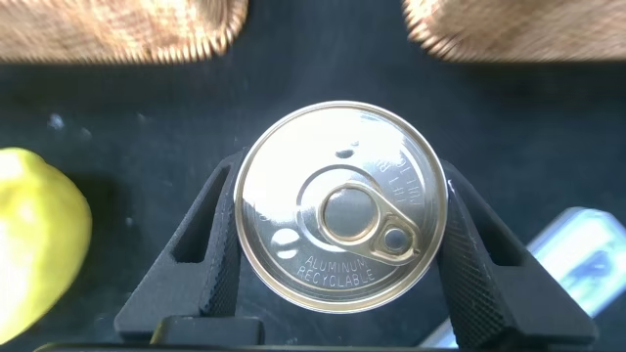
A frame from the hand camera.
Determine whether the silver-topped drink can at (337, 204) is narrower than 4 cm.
Nope
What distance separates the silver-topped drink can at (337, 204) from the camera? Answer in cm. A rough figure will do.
The camera is 10 cm from the silver-topped drink can at (337, 204).
